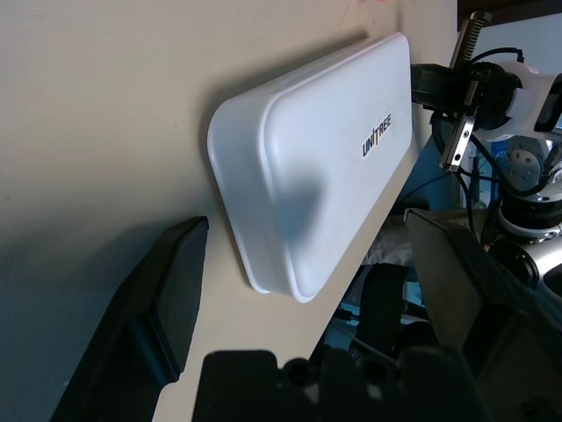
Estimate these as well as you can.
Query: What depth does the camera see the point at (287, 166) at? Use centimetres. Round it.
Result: approximately 13 cm
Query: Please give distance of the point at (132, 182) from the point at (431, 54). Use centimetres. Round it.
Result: approximately 46 cm
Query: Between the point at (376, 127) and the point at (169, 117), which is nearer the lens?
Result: the point at (169, 117)
